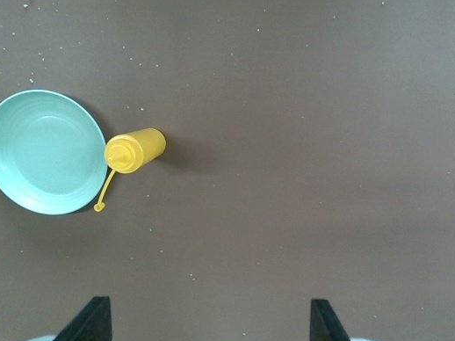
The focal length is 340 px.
Advance the TCP 0.1 meters along its approach direction: would it remain short of the yellow squeeze bottle?
yep
How far left/right must the TCP travel to sit in line with the yellow squeeze bottle (m)? Answer in a sentence.
The side offset from the fingertips to the yellow squeeze bottle works out to 0.113 meters to the left.
Estimate the vertical offset, in the tool frame, from the end-effector axis to the yellow squeeze bottle. [m] Answer in a sentence.
The vertical component of the yellow squeeze bottle's offset from the gripper axis, in the wrist image, is 0.069 meters up.
